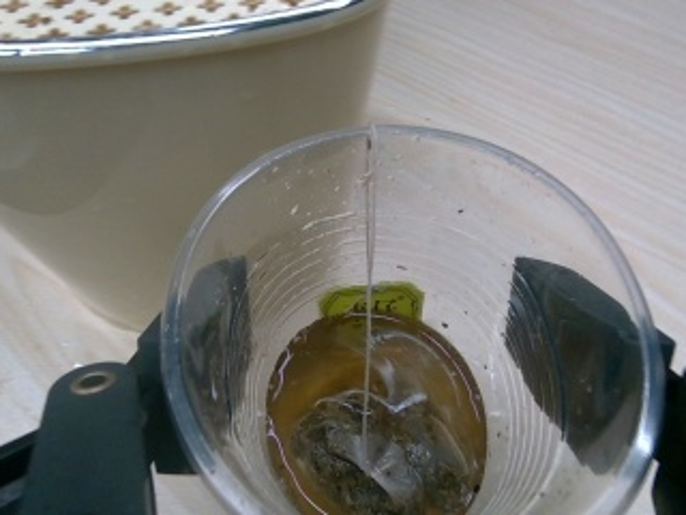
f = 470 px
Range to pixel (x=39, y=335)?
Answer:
187 mm
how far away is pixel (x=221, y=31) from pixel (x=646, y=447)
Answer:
97 mm
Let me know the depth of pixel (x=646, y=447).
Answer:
64 mm
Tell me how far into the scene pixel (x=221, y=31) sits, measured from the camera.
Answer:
87 mm
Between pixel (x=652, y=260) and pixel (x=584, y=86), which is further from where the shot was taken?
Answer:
Pixel (x=584, y=86)
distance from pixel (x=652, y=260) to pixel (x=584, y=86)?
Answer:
139 mm
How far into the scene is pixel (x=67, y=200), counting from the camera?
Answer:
119 mm
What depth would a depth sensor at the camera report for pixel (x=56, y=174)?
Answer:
110 mm
